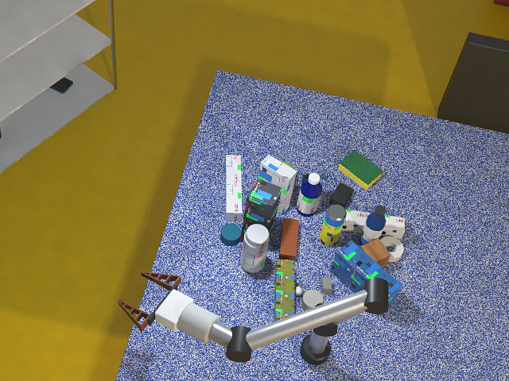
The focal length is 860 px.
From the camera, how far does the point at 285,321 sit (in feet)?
6.206

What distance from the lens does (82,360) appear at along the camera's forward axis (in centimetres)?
279.2

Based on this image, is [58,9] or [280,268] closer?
[280,268]

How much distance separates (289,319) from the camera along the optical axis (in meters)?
1.894

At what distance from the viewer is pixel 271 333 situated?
1885 mm

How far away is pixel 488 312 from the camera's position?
7.490 ft

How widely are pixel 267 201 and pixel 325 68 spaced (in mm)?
1639

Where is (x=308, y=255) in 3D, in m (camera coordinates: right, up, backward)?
(0.148, -0.178, -2.332)

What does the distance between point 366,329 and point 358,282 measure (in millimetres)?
120

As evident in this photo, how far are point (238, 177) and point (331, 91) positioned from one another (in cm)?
130.6

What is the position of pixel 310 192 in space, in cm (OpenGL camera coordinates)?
(15.1, -0.5, -232.1)

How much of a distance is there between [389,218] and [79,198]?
4.200 ft

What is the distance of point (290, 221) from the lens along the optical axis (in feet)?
7.728

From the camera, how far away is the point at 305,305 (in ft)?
7.247

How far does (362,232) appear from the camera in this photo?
2.342m

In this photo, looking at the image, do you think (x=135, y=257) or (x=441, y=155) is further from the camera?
(x=135, y=257)

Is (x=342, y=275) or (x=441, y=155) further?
(x=441, y=155)
